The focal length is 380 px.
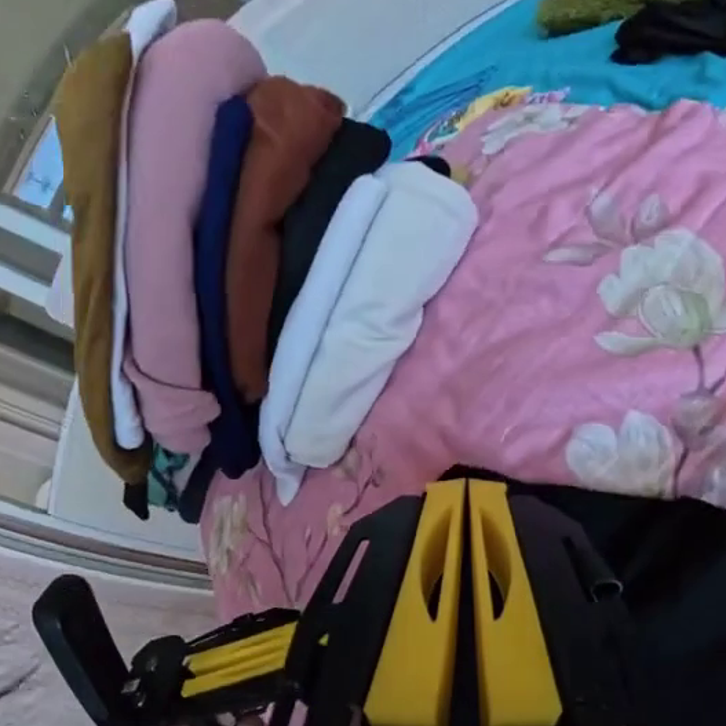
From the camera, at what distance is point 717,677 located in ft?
0.224

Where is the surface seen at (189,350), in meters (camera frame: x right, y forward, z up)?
(-0.122, 0.267, 0.014)

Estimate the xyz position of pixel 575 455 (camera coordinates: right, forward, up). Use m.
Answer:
(0.111, 0.177, -0.044)

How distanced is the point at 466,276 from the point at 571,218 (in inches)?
3.69

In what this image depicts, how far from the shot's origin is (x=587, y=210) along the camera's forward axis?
24.1 cm

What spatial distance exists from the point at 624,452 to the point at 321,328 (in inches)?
9.13

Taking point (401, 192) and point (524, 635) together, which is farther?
point (401, 192)

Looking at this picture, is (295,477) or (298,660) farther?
(295,477)

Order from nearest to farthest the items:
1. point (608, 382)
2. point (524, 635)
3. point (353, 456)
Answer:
1. point (524, 635)
2. point (608, 382)
3. point (353, 456)

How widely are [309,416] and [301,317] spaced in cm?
8.1

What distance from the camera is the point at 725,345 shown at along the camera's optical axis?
0.137 meters

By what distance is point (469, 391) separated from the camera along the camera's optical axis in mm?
255

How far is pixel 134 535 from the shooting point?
50.89 inches

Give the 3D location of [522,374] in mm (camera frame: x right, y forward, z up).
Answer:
(98, 227, -4)

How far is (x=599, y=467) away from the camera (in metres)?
0.164

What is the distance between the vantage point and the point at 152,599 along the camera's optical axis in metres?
1.274

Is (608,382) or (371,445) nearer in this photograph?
(608,382)

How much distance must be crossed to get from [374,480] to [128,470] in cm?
19.6

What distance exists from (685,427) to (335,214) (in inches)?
10.50

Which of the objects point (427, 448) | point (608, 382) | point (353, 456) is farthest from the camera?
point (353, 456)

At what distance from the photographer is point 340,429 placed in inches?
12.92

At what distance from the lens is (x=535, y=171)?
1.018ft

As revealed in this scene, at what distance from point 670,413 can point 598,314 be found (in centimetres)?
7.5
